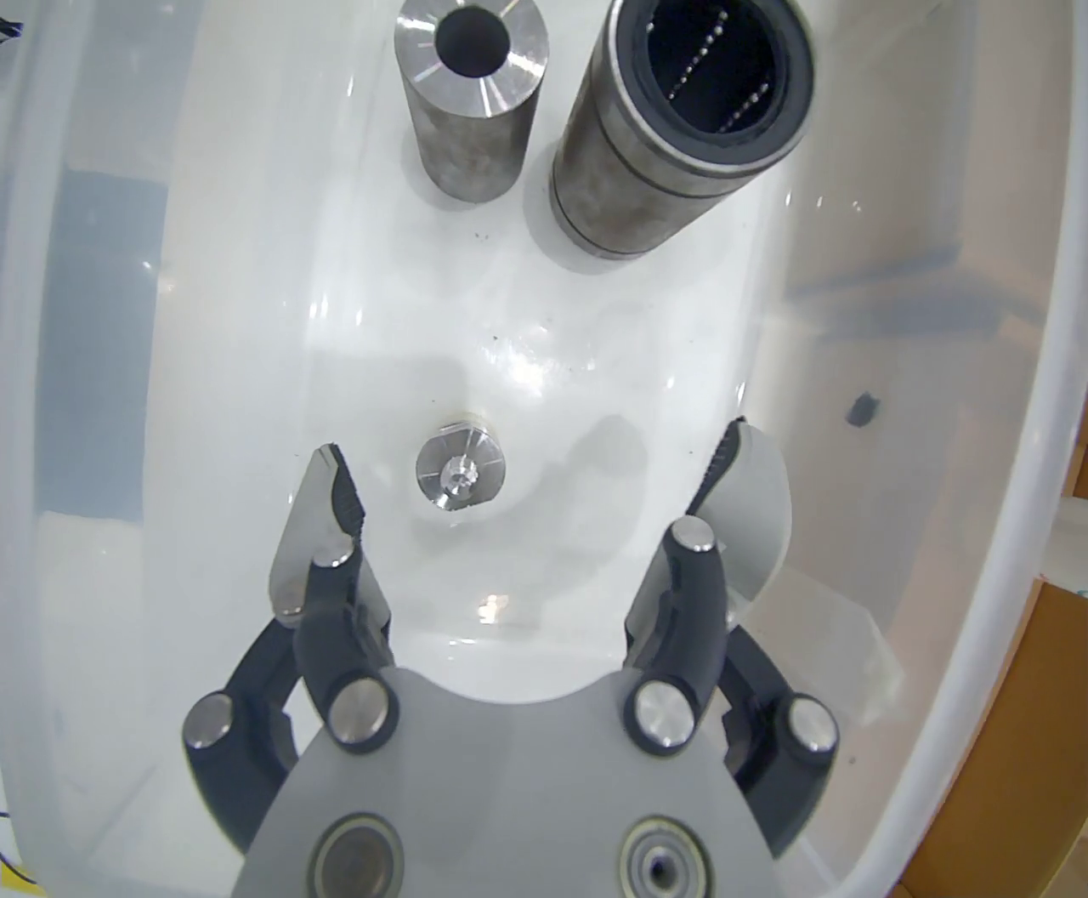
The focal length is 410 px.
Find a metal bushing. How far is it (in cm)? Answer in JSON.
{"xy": [473, 64], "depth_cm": 10.4}
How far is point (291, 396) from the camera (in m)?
0.149
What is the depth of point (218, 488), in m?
0.150
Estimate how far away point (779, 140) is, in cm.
8.7
